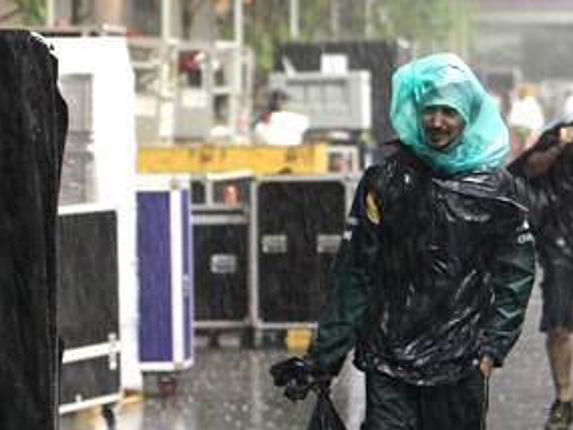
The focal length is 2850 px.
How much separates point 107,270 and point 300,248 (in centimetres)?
640

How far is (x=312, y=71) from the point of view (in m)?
54.0

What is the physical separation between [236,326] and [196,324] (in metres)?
0.34

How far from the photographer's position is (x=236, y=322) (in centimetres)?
2371

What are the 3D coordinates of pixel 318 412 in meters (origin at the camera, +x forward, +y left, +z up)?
(9.47, -0.11, -0.66)

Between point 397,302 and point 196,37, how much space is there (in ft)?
163

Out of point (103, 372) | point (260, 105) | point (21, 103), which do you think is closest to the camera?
point (21, 103)

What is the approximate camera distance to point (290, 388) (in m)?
9.54

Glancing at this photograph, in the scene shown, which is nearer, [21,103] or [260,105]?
[21,103]

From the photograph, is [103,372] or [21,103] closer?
[21,103]

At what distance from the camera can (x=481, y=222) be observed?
9667 mm

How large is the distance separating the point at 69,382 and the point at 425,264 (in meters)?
7.08

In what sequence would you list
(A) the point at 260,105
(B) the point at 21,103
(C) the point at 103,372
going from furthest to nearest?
1. (A) the point at 260,105
2. (C) the point at 103,372
3. (B) the point at 21,103

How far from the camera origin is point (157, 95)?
112 feet

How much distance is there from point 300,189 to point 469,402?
44.4 feet

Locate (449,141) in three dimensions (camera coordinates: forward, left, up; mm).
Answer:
(9630, -551, 249)

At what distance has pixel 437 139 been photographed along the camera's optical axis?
9.62 m

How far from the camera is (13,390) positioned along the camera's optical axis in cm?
847

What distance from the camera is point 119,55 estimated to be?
17875mm

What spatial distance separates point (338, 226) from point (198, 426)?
21.2 ft

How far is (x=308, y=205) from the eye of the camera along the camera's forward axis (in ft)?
76.1

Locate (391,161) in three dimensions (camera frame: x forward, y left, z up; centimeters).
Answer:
(970, -36, 18)
